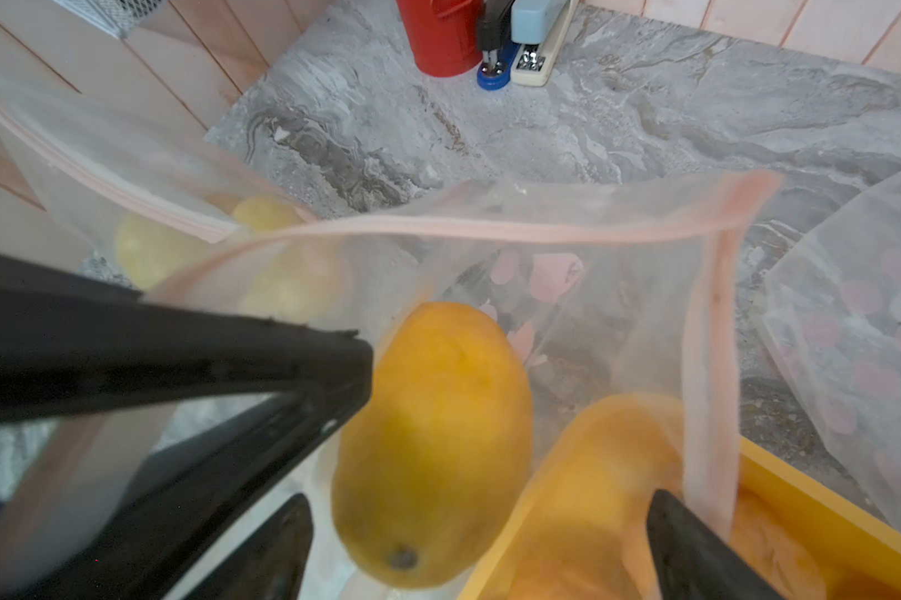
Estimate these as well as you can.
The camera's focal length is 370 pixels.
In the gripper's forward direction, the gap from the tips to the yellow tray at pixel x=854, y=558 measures 0.053 metres.
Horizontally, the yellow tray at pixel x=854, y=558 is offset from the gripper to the right.
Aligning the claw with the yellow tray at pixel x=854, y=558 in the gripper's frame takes 0.187 metres to the right and 0.103 metres down.
